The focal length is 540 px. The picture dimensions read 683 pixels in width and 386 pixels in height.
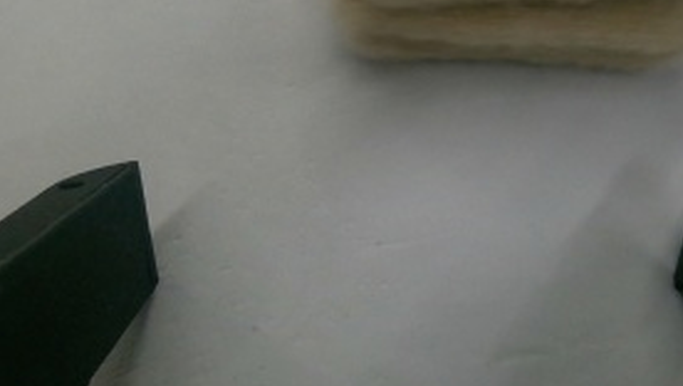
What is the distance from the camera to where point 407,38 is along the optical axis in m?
0.10

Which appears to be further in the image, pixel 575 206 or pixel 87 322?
pixel 575 206

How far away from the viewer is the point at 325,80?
0.372 ft

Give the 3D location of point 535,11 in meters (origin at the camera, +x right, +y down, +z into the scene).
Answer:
(0.036, -0.034, 0.098)

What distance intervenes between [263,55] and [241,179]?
2.9cm

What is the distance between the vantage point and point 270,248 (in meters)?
0.10

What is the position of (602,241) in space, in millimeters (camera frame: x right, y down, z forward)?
(48, 9, 96)

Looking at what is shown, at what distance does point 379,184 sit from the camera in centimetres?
10.3

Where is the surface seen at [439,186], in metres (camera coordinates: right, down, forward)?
(0.019, -0.001, 0.102)

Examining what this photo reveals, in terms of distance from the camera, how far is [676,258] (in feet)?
0.31

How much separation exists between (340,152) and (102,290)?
5.0cm

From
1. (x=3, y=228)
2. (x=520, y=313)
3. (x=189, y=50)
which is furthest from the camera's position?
(x=189, y=50)

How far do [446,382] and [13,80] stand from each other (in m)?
0.11

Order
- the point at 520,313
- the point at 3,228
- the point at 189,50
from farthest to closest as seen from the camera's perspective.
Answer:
1. the point at 189,50
2. the point at 520,313
3. the point at 3,228

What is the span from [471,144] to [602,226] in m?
0.03

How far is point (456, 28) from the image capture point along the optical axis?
10.1 cm

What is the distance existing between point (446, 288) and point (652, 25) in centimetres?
6.1

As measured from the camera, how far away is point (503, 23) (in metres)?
0.10

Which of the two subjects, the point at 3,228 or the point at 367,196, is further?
the point at 367,196

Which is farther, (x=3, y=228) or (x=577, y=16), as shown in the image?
(x=577, y=16)

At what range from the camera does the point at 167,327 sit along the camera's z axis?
0.307 ft

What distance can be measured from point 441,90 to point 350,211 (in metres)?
0.03

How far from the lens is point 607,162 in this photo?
0.10m
